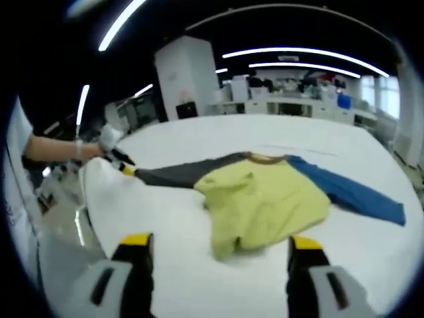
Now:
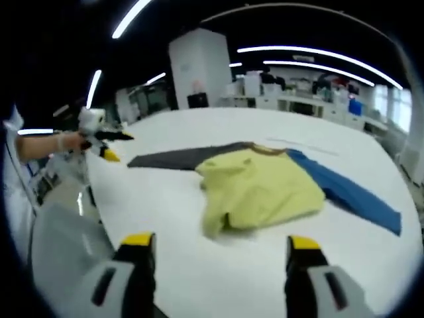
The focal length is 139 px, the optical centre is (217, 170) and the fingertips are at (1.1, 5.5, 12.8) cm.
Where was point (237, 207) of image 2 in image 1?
[244, 226]
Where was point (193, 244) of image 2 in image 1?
[202, 268]
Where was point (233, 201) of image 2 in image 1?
[240, 219]
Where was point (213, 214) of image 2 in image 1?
[221, 237]
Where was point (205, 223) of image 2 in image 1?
[213, 246]
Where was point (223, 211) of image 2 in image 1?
[231, 232]
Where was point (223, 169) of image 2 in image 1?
[224, 186]
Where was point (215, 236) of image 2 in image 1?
[225, 259]
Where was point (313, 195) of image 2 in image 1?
[318, 203]
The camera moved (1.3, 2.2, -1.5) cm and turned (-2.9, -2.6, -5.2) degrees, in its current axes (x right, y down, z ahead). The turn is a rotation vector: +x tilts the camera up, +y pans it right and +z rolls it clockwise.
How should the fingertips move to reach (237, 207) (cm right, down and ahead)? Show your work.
Same point in image 1: (244, 226)
Lens distortion: too large to triangulate
Depth ≈ 19.2 cm
Right of the camera = (x − centre x) × depth / focal length = (237 − 217) × 19.2 / 139 = 2.8 cm
Down from the camera = (y − centre y) × depth / focal length = (207 − 170) × 19.2 / 139 = 5.1 cm
Offset = (right, down, depth) − fingertips = (2.8, 5.1, 19.2) − (1.1, 5.5, 12.8) = (1.7, -0.4, 6.4) cm
Would closing now pinch that exact spot? no
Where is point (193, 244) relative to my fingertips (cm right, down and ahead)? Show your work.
Same point in image 1: (202, 268)
Lens distortion: too large to triangulate
Depth ≈ 19.7 cm
Right of the camera ≈ -3.9 cm
Down from the camera ≈ 11.8 cm
Offset = (right, down, depth) − fingertips = (-3.9, 11.8, 19.7) − (1.1, 5.5, 12.8) = (-5.0, 6.3, 6.9) cm
Would closing now pinch that exact spot? no
